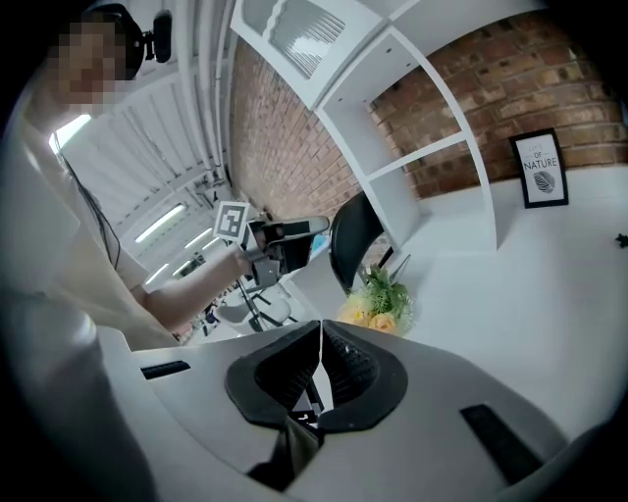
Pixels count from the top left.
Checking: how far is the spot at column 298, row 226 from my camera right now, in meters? 0.231m
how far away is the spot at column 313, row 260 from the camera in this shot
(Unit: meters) 0.990m
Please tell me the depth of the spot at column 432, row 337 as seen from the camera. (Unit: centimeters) 18.8cm
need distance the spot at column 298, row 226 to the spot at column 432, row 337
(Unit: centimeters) 28.7cm
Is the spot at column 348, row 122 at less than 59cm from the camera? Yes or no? yes
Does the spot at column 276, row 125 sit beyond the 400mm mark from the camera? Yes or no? yes
